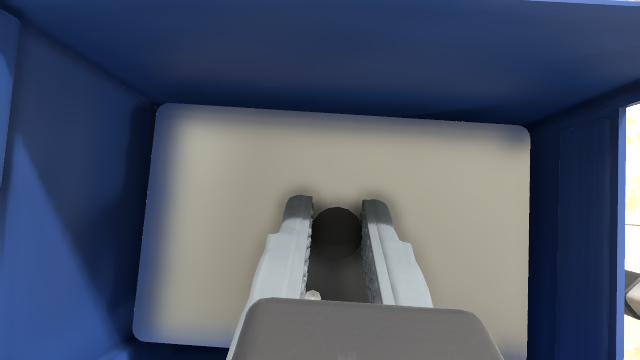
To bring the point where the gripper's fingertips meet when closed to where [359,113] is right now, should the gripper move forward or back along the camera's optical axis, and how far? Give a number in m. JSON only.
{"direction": "forward", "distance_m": 0.046}

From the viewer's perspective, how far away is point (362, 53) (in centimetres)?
13.4

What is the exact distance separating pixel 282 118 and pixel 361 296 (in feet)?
0.300

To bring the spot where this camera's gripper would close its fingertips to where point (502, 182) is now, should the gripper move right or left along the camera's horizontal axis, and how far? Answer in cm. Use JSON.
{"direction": "right", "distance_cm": 7.9}

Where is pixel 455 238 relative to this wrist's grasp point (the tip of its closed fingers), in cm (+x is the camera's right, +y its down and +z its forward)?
(5.6, 1.2, 0.3)

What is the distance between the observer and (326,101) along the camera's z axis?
0.195 meters

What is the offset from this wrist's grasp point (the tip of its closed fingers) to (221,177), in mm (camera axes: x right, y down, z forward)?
(-54, -17, 7)

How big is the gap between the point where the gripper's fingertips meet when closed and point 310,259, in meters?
0.025

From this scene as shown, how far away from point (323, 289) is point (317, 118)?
8.0 centimetres

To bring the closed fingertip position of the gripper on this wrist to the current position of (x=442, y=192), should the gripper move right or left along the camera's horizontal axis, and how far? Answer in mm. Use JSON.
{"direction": "right", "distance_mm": 50}

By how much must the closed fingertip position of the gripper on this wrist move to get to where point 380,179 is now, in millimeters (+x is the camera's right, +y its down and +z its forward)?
(21, -16, 6)

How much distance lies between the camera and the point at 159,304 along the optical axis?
169mm

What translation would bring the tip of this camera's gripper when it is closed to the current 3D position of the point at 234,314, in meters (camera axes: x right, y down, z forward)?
(-0.047, 0.046, 0.001)

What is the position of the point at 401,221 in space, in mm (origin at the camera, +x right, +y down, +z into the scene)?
(38, 19, 172)

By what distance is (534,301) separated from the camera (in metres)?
0.201

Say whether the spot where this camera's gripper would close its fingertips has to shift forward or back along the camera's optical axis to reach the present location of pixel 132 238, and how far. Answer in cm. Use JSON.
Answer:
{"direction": "forward", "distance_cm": 3.7}

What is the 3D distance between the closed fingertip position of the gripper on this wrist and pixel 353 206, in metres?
0.010

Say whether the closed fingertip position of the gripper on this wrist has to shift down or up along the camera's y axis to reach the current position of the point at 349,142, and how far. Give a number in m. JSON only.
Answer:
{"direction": "up", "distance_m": 0.033}

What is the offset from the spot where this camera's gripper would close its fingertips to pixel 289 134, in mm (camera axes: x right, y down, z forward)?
(-22, -37, 8)

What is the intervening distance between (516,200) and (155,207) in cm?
17.0
